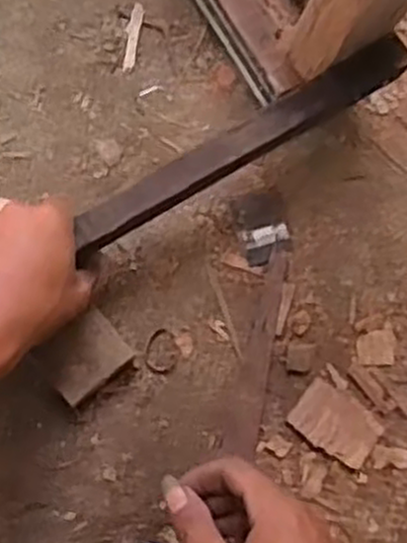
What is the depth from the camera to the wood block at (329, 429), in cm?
55.0
